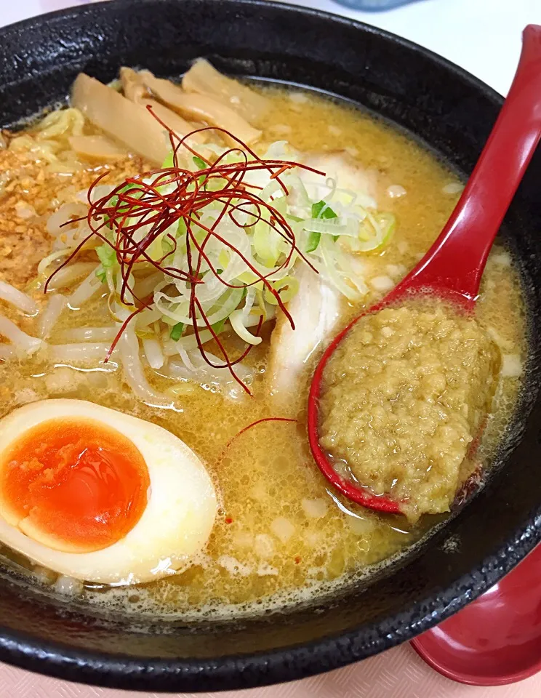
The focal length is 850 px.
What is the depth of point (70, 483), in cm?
18.5
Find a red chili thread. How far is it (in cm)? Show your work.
Pixel: (187, 211)
Edges: (51, 275), (321, 173)
Size in the image = sqrt((321 - 51)**2 + (275 - 173)**2) = 289 px
Actual size ~ 7.4 cm
Depth = focal length * actual size / size in the image = 850 * 7.4 / 289 = 21.8 cm
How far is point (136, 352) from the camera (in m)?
0.217
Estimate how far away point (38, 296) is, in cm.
23.0
